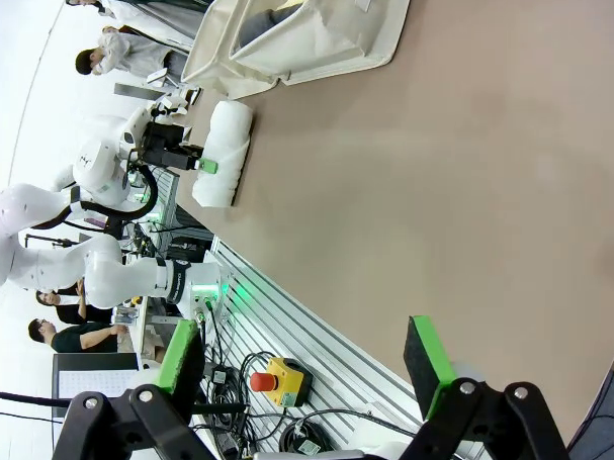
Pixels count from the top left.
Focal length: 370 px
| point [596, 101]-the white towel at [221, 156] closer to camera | point [596, 101] |
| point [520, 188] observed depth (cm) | 25.9 |
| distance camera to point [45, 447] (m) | 2.152 |
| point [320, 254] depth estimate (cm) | 46.2 |
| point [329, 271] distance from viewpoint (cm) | 44.1 |
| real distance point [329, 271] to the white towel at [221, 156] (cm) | 36.1 |
